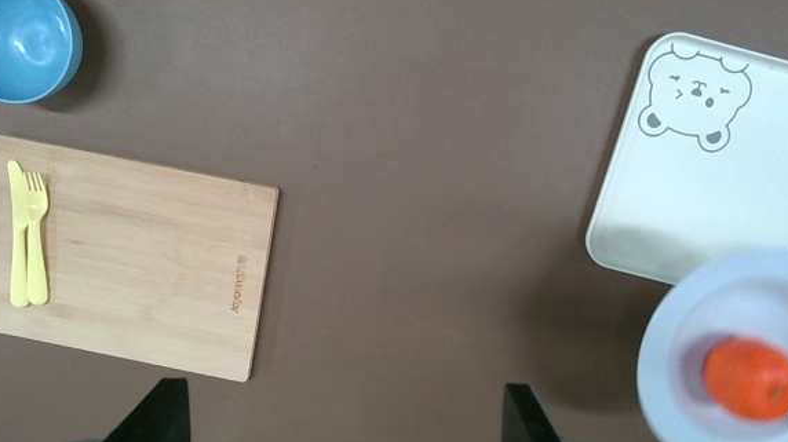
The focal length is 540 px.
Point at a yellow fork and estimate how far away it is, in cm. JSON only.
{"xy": [37, 197], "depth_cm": 60.7}
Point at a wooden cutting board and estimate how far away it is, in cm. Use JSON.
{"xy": [157, 249], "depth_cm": 61.6}
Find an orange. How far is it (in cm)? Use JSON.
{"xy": [763, 390], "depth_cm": 46.1}
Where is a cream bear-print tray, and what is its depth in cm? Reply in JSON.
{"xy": [711, 178], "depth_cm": 59.2}
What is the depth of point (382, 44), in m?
0.58
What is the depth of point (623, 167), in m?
0.59
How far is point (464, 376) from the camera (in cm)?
64.2
